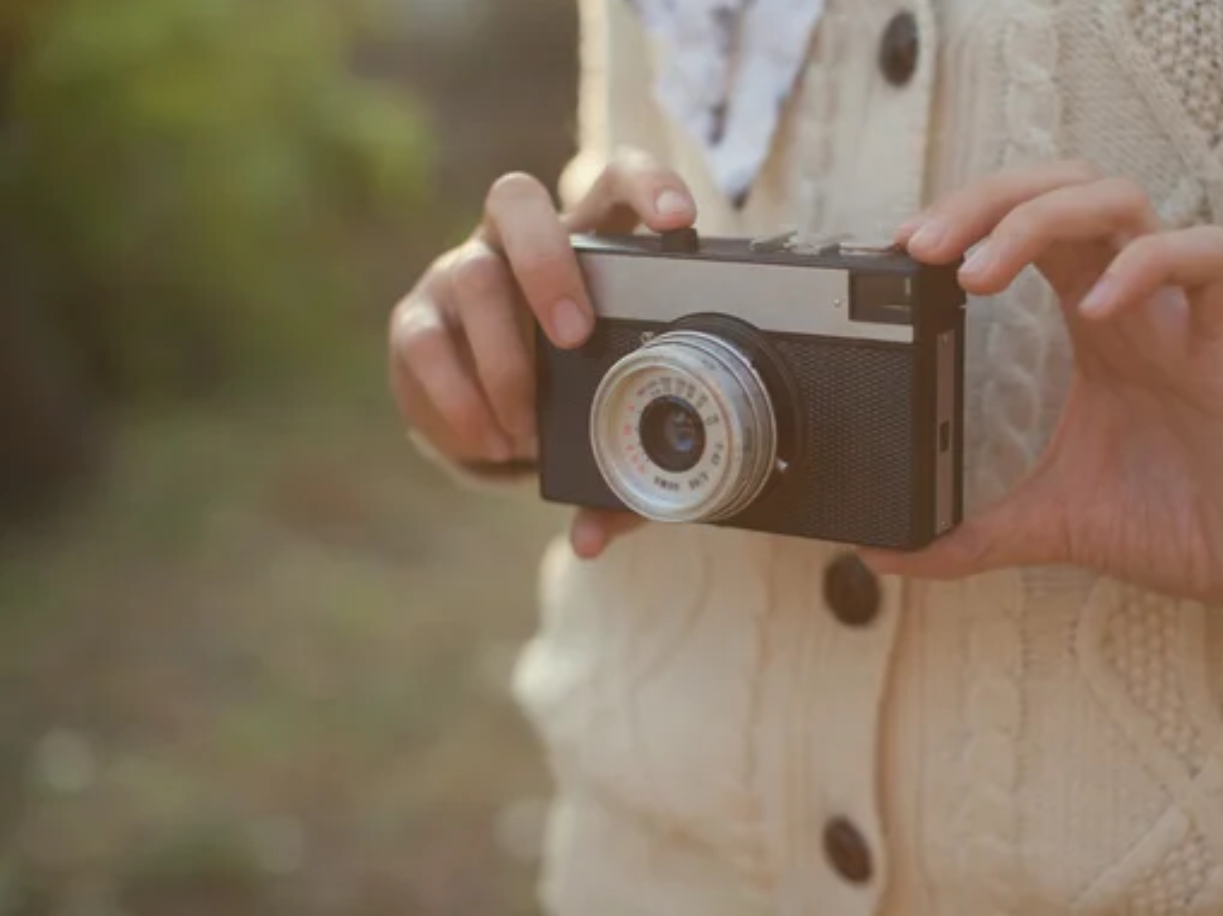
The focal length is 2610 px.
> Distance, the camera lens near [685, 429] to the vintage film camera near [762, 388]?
25 millimetres
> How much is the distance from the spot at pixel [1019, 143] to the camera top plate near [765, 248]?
74 millimetres
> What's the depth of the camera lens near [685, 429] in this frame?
672 millimetres
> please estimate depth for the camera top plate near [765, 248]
667 millimetres
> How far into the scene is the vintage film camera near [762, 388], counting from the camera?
660 millimetres
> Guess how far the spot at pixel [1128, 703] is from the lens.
688 millimetres
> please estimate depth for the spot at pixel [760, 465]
664 millimetres
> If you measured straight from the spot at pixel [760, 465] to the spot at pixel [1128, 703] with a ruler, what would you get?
118 millimetres
